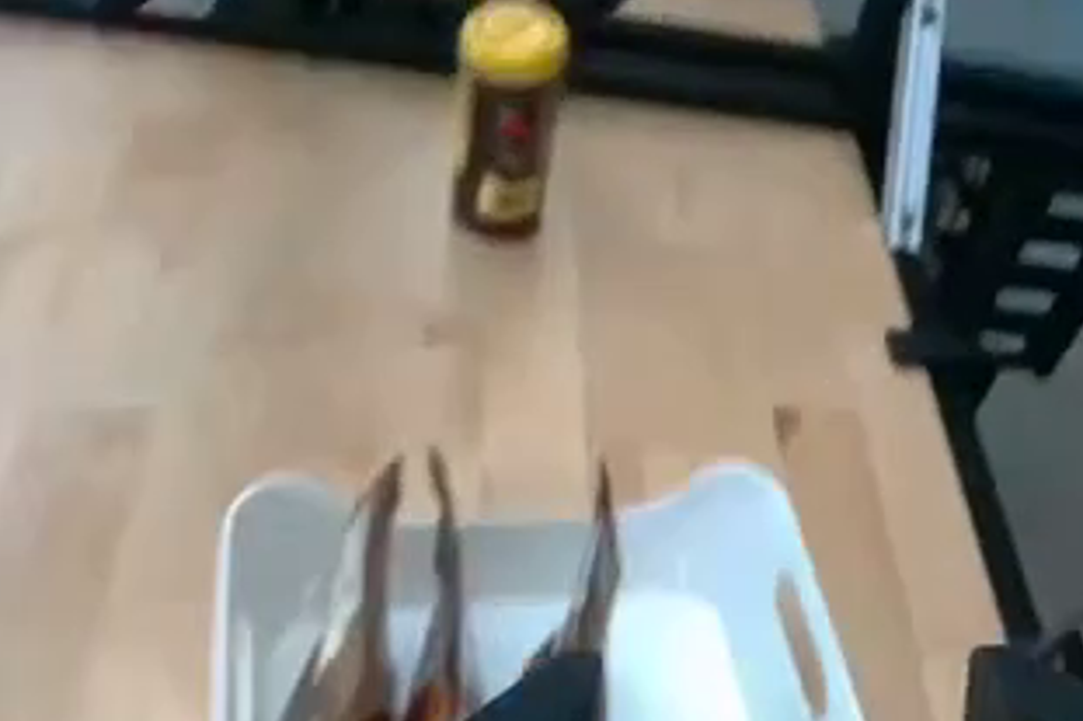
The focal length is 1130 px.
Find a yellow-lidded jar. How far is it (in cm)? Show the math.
Pixel: (510, 33)
Edge pixels: (504, 235), (517, 2)
Span in pixels = √((517 − 504)² + (235 − 2)²) = 233 px
Physical span ≈ 11.2 cm
Depth = focal length × physical span ÷ span in pixels = 1130 × 11.2 ÷ 233 = 54.3 cm
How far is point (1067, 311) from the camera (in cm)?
83.6
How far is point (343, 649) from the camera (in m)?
0.329
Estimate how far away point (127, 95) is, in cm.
59.8
